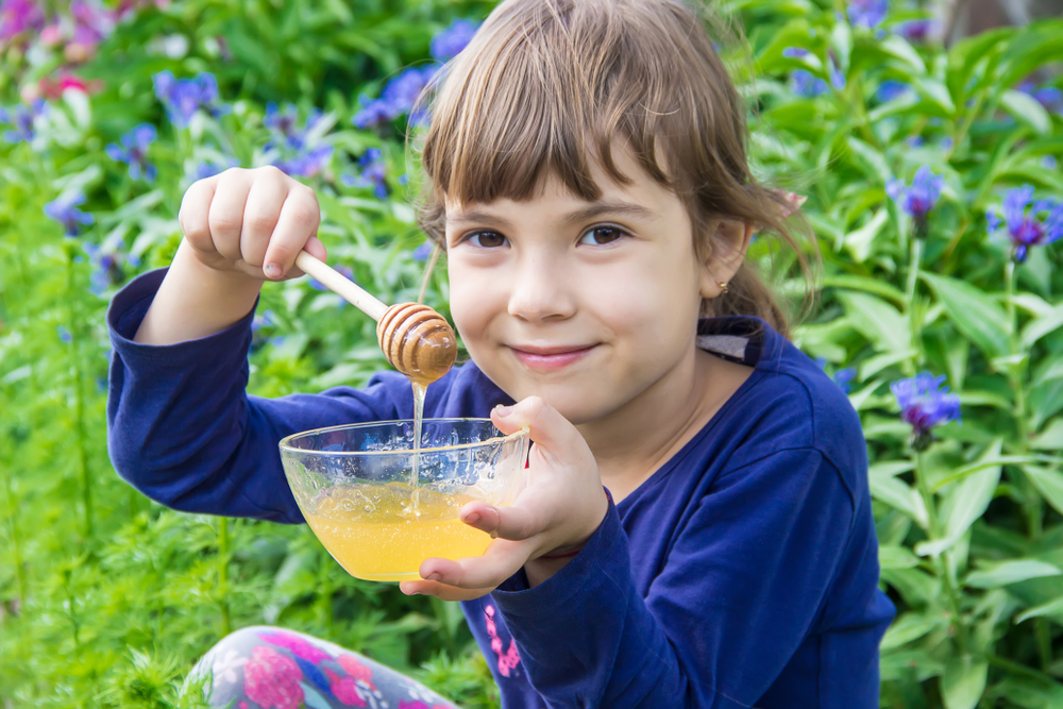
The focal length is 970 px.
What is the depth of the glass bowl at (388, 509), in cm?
98.0
